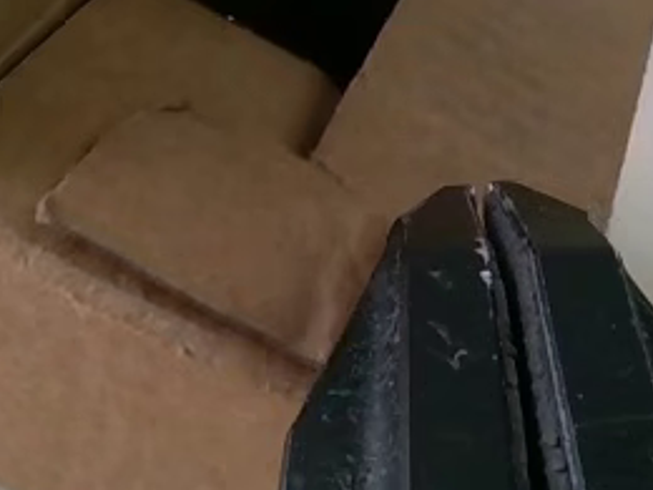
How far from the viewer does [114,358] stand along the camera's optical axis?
100 millimetres

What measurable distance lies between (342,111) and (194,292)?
0.026 meters

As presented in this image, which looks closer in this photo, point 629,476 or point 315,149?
point 629,476

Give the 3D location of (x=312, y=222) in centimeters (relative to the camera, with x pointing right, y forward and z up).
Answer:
(-0.1, 9.9, 0.2)

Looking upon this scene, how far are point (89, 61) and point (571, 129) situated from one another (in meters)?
0.056

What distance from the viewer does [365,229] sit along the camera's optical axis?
0.100 metres

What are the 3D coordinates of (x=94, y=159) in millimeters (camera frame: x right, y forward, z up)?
(-22, 95, 8)

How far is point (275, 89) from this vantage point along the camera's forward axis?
11.1 centimetres

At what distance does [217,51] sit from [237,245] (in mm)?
28

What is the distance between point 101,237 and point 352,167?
27 millimetres

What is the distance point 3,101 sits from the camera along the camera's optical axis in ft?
0.319

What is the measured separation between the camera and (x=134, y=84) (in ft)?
0.346

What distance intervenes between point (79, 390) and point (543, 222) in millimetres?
54

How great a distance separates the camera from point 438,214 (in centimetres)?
8.9

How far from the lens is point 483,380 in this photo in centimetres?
6.5

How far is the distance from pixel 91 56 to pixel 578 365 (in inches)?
2.53

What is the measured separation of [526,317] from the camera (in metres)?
0.071

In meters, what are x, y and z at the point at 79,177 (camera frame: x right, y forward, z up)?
(-0.023, 0.094, 0.007)

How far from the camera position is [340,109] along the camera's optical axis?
105 millimetres
